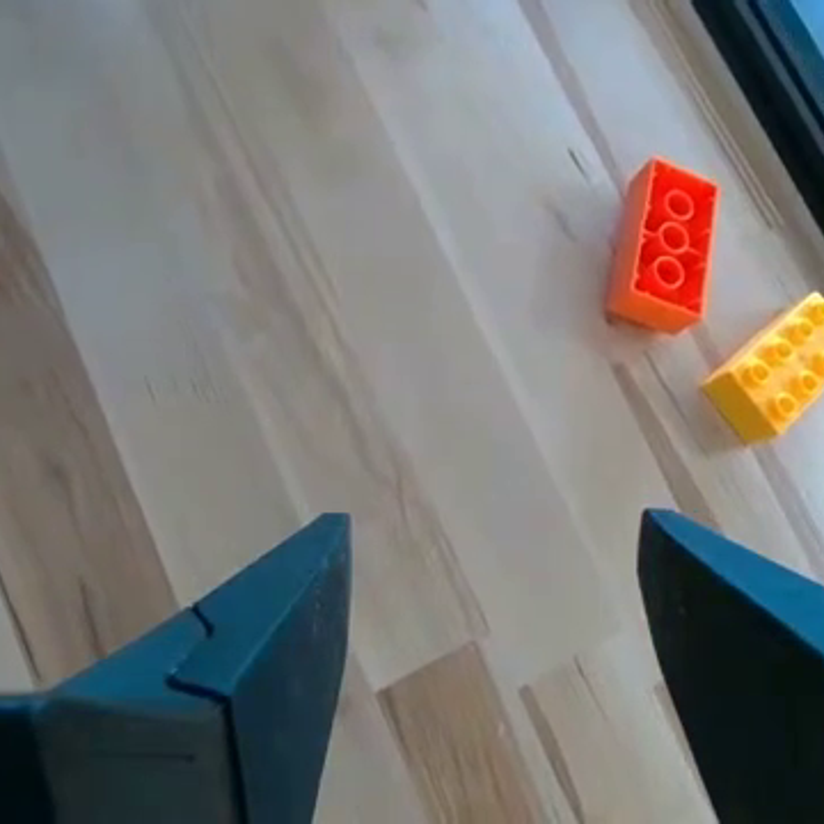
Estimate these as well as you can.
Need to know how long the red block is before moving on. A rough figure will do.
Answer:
3 inches
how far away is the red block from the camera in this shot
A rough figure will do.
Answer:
12 inches
